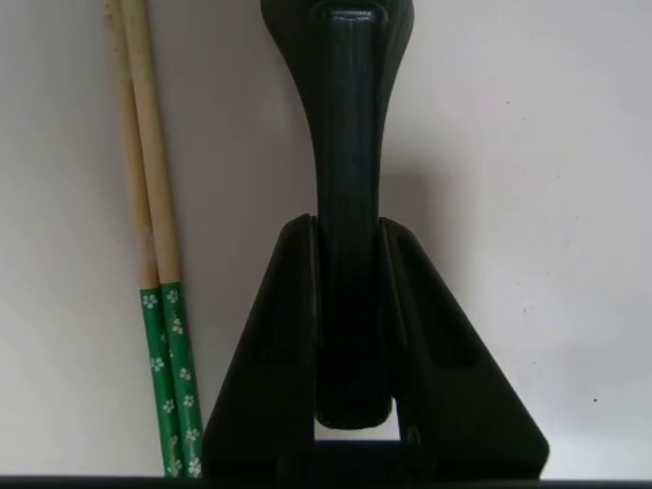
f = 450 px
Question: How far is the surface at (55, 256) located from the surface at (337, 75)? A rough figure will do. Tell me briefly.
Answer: 11 centimetres or so.

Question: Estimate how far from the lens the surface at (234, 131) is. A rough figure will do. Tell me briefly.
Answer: About 14 centimetres.

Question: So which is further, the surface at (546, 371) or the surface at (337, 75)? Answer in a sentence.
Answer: I think the surface at (546, 371).

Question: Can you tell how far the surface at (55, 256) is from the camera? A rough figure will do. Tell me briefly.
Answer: 14 centimetres, roughly.

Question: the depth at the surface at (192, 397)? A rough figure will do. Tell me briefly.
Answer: Roughly 15 centimetres from the viewpoint.

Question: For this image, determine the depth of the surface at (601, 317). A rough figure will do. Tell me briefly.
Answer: Looks like 14 centimetres.

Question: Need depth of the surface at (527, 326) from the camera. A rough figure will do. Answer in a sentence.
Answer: Its depth is about 14 centimetres.

